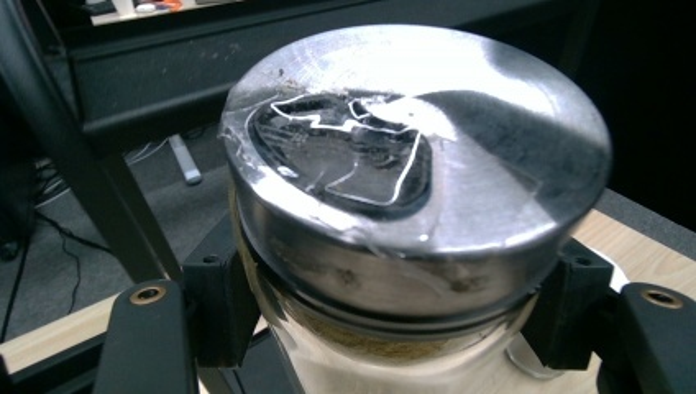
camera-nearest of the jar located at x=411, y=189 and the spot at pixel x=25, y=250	The jar located at x=411, y=189.
